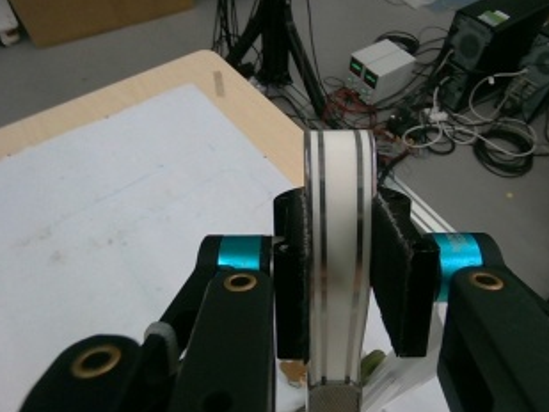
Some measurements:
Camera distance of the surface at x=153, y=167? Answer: About 499 millimetres.
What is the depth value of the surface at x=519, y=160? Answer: About 1339 millimetres.
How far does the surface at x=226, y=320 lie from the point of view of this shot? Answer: About 61 millimetres.
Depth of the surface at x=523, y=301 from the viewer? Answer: About 61 millimetres.
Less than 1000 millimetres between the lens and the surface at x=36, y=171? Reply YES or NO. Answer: YES.
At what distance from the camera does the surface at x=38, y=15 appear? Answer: About 1610 millimetres.
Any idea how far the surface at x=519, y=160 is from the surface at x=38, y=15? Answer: About 1957 millimetres.
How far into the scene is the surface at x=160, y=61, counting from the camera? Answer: About 1651 millimetres.
